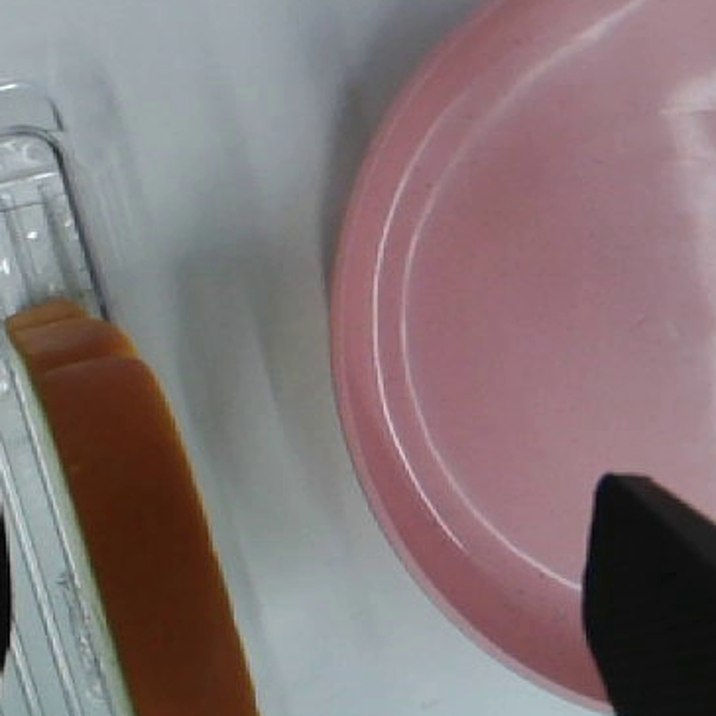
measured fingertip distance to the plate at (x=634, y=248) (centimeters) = 18.7
